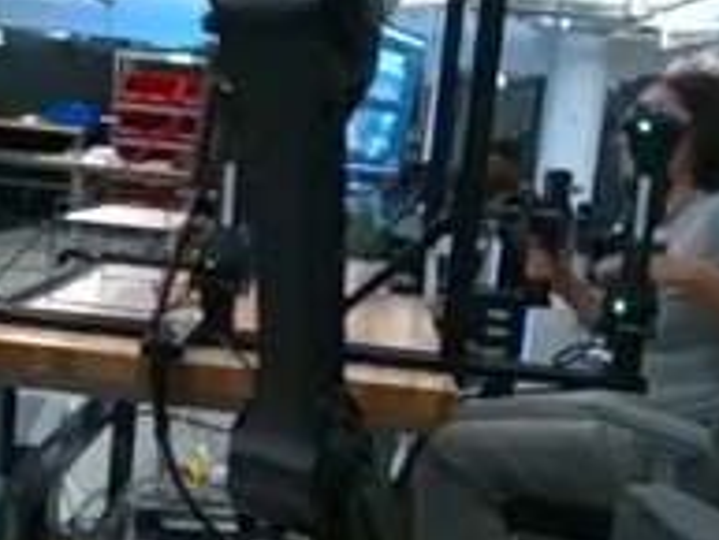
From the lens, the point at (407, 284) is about 87 inches away.
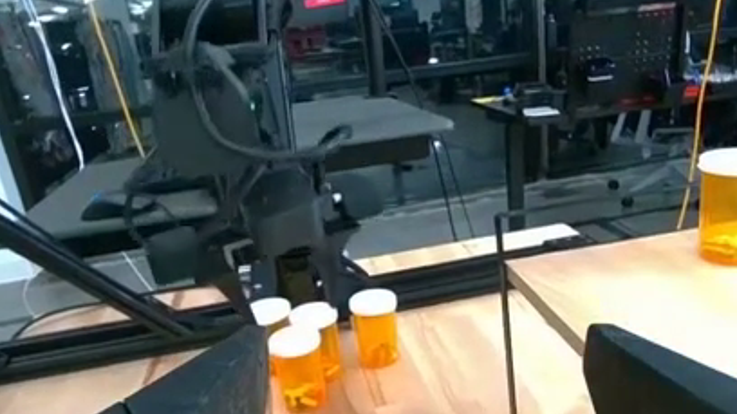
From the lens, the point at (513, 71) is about 145 inches away.
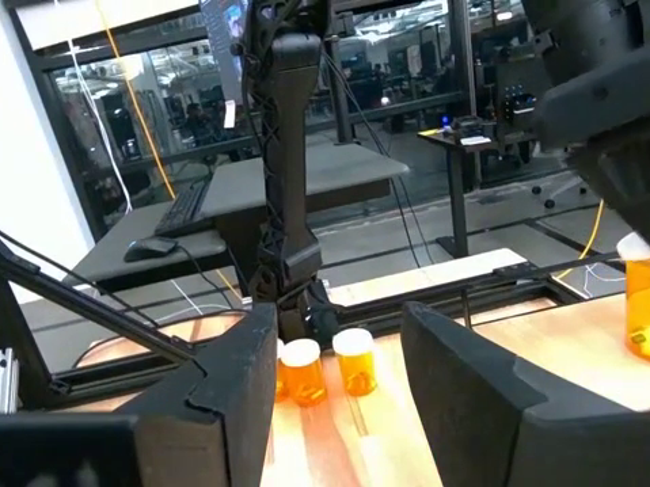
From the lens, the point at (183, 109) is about 135 inches away.
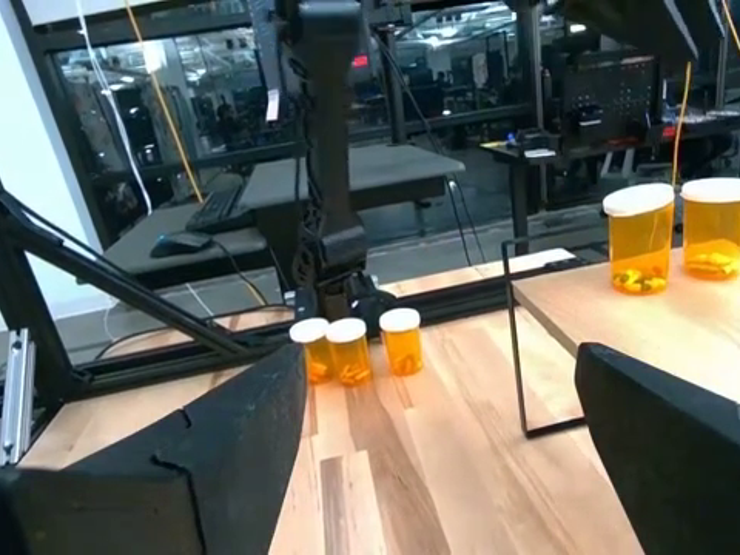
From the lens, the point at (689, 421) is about 3 inches away.
